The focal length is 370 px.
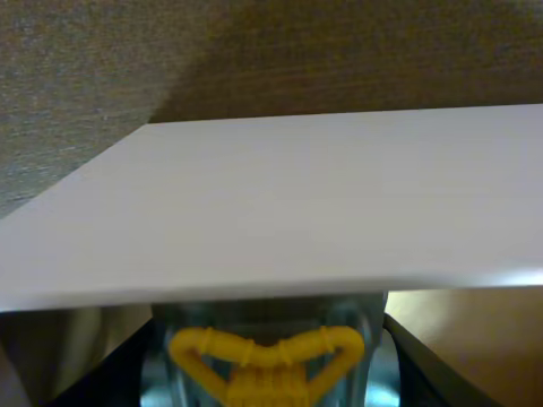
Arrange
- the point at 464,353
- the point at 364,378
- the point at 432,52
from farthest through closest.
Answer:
the point at 464,353
the point at 432,52
the point at 364,378

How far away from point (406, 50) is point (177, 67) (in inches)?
3.19

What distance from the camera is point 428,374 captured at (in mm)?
61

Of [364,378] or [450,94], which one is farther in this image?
[450,94]

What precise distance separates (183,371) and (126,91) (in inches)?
4.05

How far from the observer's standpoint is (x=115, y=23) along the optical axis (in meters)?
0.125

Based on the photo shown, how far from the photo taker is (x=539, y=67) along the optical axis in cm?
13.0

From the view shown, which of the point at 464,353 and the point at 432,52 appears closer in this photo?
the point at 432,52

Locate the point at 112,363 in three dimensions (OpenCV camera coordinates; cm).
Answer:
(-2.9, 2.9, 6.7)

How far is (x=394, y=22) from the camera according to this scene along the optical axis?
0.407 ft

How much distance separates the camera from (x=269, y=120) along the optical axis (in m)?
0.132

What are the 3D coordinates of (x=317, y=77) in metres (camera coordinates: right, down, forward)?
(0.016, -0.045, 0.131)

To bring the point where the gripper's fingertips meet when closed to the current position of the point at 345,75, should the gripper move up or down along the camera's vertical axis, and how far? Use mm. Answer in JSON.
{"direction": "up", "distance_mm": 80}

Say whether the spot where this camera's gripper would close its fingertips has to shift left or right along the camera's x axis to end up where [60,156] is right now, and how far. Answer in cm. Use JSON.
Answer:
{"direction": "left", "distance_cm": 8.2}

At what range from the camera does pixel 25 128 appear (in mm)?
139

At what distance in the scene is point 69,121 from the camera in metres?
0.138

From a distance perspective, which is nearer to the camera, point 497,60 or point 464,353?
point 497,60

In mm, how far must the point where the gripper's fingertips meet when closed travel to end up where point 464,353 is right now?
136

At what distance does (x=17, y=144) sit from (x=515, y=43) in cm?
18.7

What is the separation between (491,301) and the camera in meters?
0.168

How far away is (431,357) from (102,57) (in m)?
0.135

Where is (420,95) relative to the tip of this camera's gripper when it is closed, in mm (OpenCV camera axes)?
(55, -73, 38)

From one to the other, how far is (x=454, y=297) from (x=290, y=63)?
0.416 feet

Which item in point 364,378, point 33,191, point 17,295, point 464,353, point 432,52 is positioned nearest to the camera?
point 17,295

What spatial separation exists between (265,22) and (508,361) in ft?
0.644

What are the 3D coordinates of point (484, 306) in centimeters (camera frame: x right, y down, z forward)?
(10.0, 4.8, 17.0)

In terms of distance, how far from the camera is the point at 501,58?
0.421ft
